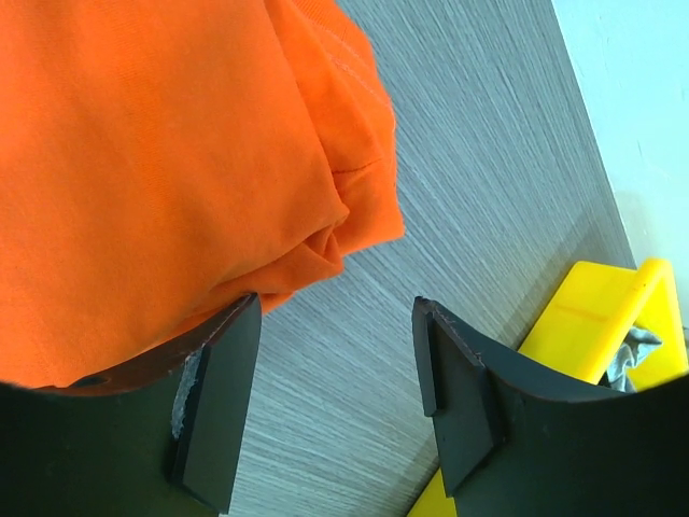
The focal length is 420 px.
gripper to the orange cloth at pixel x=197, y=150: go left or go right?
left

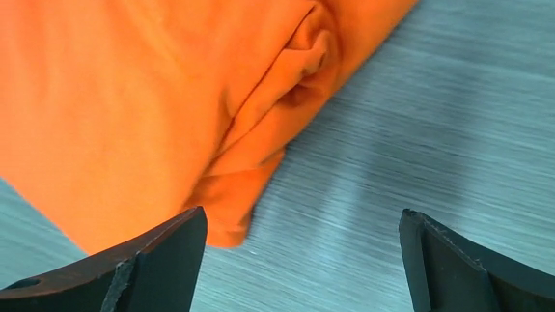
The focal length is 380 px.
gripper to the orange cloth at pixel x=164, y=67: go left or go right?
left

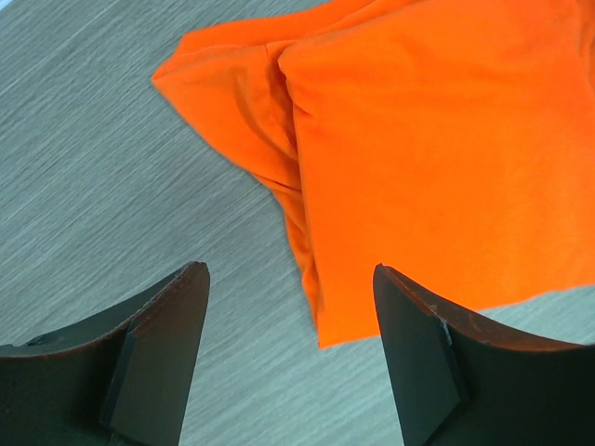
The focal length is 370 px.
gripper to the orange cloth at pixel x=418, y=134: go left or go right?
right

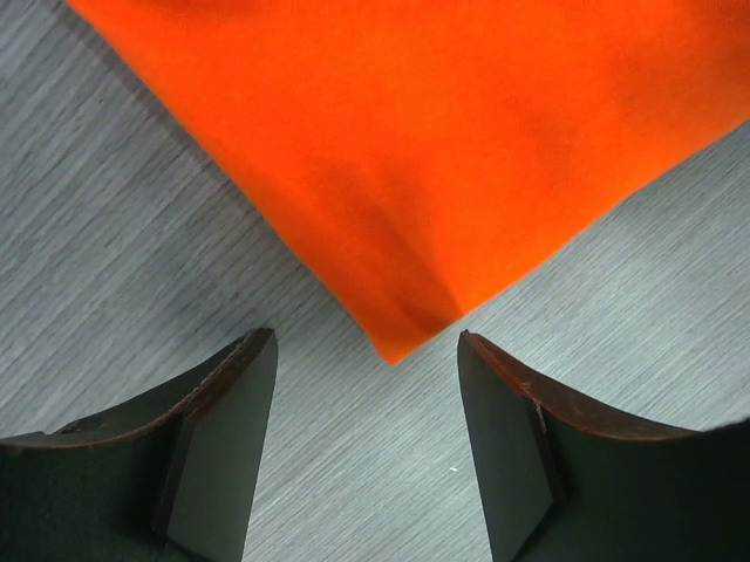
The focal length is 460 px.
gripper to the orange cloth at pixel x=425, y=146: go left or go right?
right

